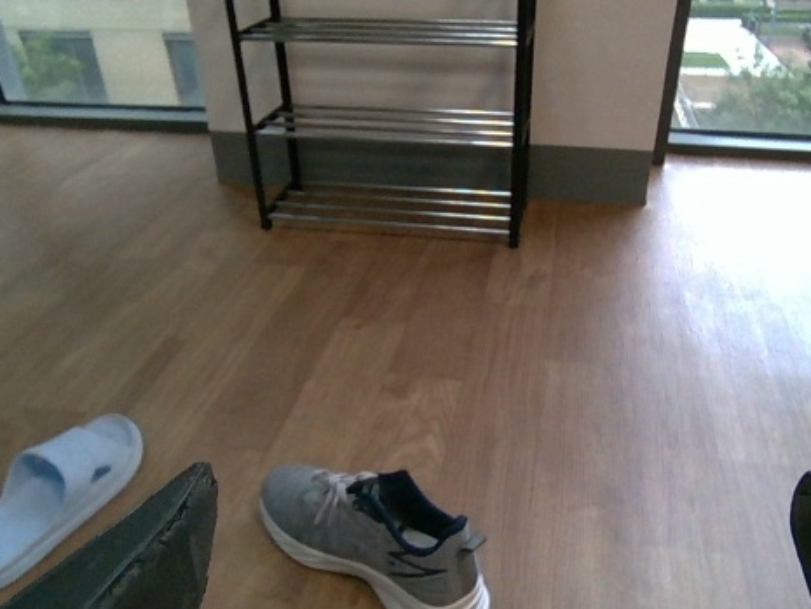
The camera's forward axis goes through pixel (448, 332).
Identify the sneaker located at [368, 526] and give its position relative to the camera as x, y, z in millimeters, using the axes x right, y down, z forward.
Answer:
[-72, 175, 628]
